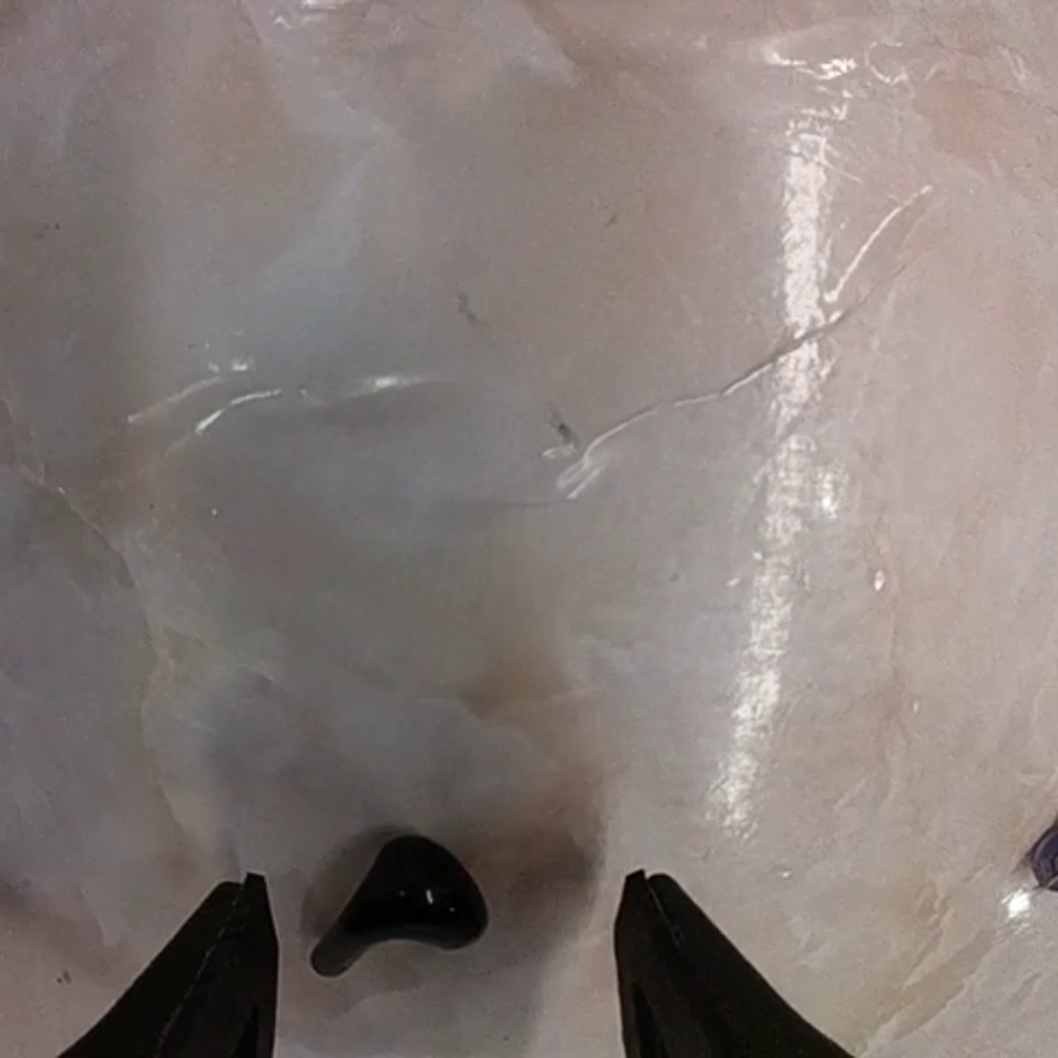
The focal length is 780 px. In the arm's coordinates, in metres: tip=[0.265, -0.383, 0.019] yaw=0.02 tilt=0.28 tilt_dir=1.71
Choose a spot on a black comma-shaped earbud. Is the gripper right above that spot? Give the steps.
Black comma-shaped earbud: at (415, 893)
Where the gripper would land: (445, 878)
Error right in the picture: about -0.004 m
Error up in the picture: about -0.002 m
Picture right, in the arm's axes = (cos(yaw), sin(yaw)) = (cos(0.02), sin(0.02)) = (1.000, 0.020)
Picture up, in the arm's axes = (-sin(yaw), cos(yaw)) = (-0.020, 1.000)
Move = error right * picture right + error up * picture up = -0.004 * (1.000, 0.020) + (-0.002) * (-0.020, 1.000) = (-0.004, -0.002) m
New position = tip + move = (0.265, -0.383) + (-0.004, -0.002) = (0.261, -0.385) m
Length of the move = sqrt((-0.004)^2 + (-0.002)^2) = 0.004 m
Lined up (within 0.02 m)? 0.004 < 0.02, so yes
